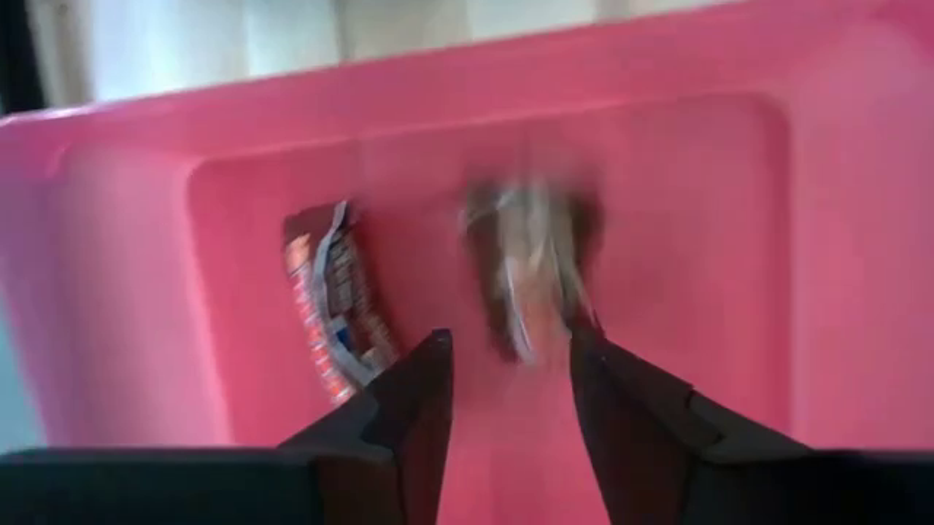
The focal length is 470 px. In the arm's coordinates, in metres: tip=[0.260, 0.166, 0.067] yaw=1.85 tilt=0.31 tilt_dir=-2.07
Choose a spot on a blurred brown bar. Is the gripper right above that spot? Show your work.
Blurred brown bar: at (529, 270)
Spot straight below the gripper: (539, 294)
Error right in the image ≈ -0.005 m
Error up in the image ≈ 0.009 m
Image right, in the arm's axes = (cos(yaw), sin(yaw)) = (cos(1.85), sin(1.85)) = (-0.276, 0.961)
Image up, in the arm's axes = (-sin(yaw), cos(yaw)) = (-0.961, -0.276)
Move = error right × image right + error up × image up = -0.005 × (-0.276, 0.961) + 0.009 × (-0.961, -0.276) = (-0.007, -0.007) m
New position = tip + move = (0.260, 0.166) + (-0.007, -0.007) = (0.253, 0.159) m
Distance to move = √((-0.007)² + (-0.007)²) = 0.010 m
Lined up (within 0.02 m)? 0.010 < 0.02, so yes
